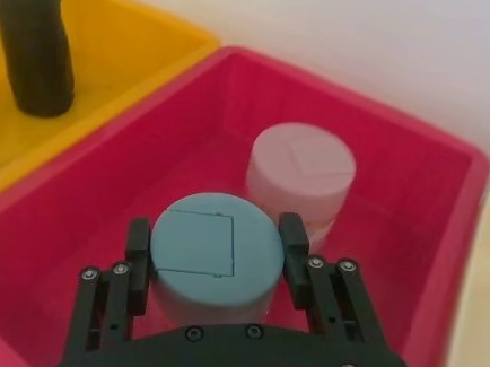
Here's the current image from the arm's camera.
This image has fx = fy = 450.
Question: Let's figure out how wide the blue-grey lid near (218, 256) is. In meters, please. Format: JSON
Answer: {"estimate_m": 0.046}

